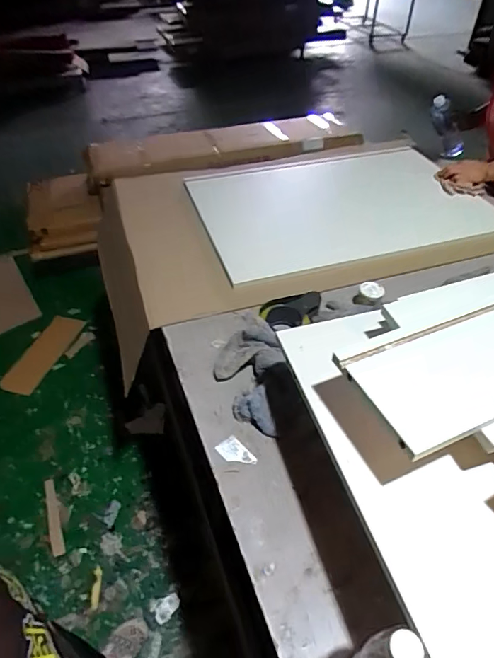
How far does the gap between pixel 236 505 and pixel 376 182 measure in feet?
4.336

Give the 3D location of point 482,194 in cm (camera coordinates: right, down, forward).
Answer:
(69.6, -39.9, 127.1)

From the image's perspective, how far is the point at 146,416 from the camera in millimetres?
1693

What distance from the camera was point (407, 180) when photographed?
61.52 inches

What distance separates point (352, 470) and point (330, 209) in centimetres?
134.1

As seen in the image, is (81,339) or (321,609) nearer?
(321,609)

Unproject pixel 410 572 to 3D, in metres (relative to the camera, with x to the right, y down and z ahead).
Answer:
(0.178, 0.266, 0.468)

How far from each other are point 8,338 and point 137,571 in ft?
4.439

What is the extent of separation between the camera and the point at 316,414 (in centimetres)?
60.2

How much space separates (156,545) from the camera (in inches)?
53.07

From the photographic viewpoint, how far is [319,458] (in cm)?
71.5

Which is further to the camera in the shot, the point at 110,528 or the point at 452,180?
the point at 110,528

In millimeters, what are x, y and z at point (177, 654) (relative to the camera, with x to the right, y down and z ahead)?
(-186, 877, 1158)

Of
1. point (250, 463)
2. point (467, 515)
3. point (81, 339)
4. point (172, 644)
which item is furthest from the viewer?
point (81, 339)

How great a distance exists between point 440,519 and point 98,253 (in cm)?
206.3

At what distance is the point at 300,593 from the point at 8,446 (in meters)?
1.409

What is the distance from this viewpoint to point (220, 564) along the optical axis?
1.297m

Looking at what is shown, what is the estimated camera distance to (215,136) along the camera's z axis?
2409mm

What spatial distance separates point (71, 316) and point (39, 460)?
794 millimetres

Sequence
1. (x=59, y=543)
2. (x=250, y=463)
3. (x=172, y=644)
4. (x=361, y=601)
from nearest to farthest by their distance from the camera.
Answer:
1. (x=361, y=601)
2. (x=250, y=463)
3. (x=172, y=644)
4. (x=59, y=543)

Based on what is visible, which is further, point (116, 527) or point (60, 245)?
point (60, 245)

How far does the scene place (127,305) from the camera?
2063 mm

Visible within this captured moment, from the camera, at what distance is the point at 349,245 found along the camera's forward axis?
6.069 feet
